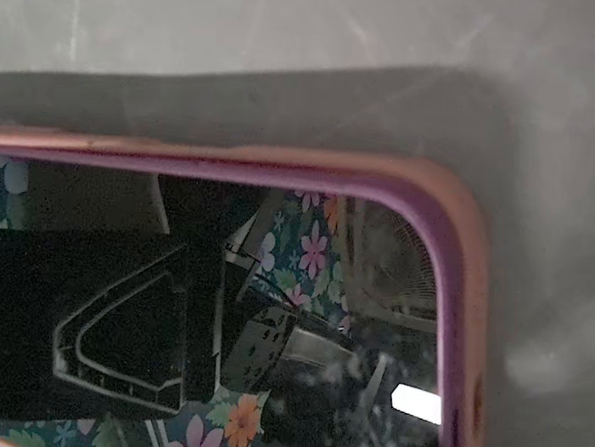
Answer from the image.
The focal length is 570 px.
The point at (524, 238) is at a depth of 84 millimeters.
Measured from the camera, the point at (417, 344) is 90 millimeters away.
Straight-line distance, the point at (126, 42) to the point at (524, 79): 77 millimeters.
The estimated depth of the point at (126, 42) from the camera is 118 millimeters.
The point at (204, 365) is at a depth of 116 millimeters.
A straight line from the point at (418, 289) to the point at (417, 344) would be 9 millimeters long.
The point at (524, 79) is at a depth of 78 millimeters.
